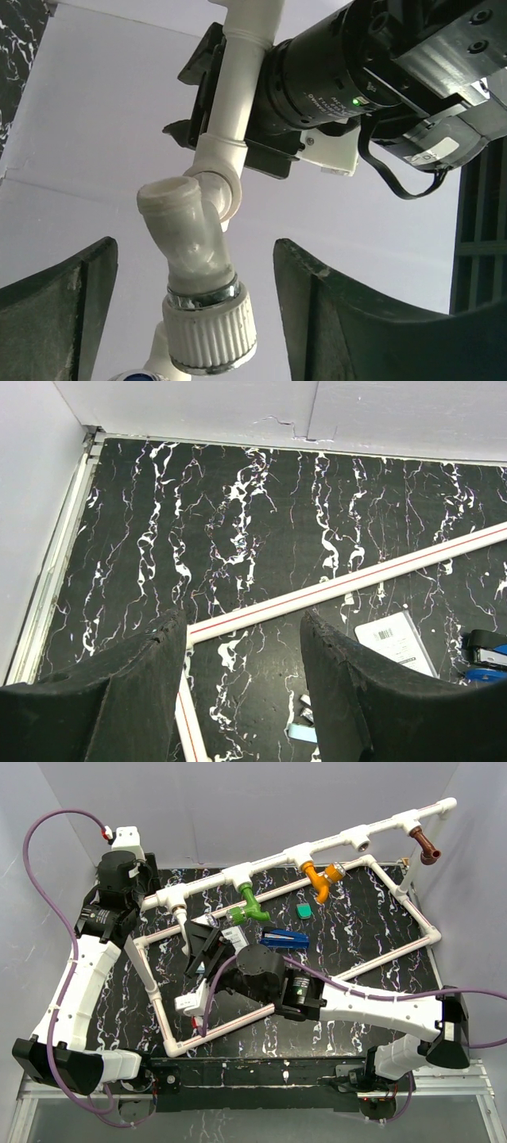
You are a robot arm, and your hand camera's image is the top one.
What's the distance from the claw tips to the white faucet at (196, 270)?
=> 0.9 in
